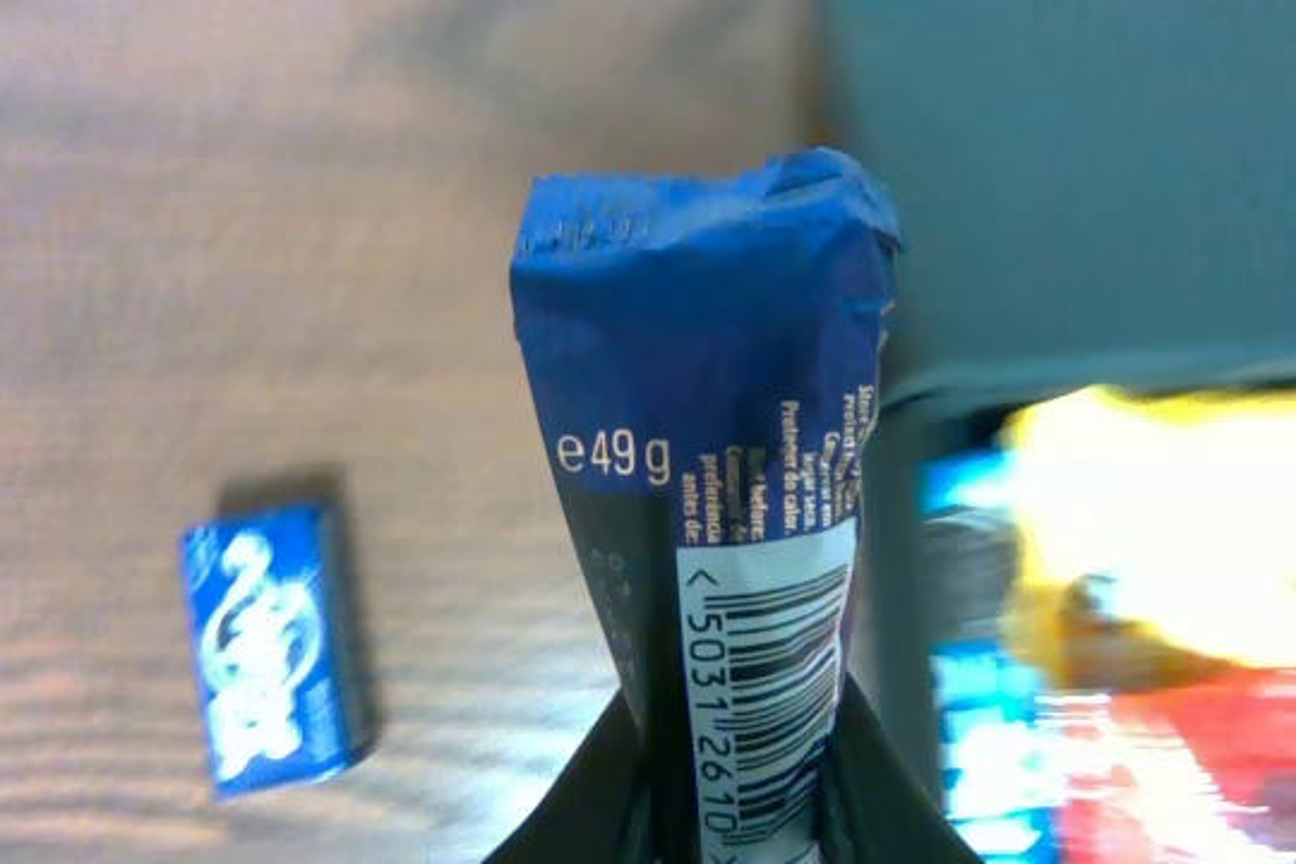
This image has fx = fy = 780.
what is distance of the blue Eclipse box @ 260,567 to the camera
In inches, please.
8.6 inches
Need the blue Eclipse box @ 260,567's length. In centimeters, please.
7.5 centimeters
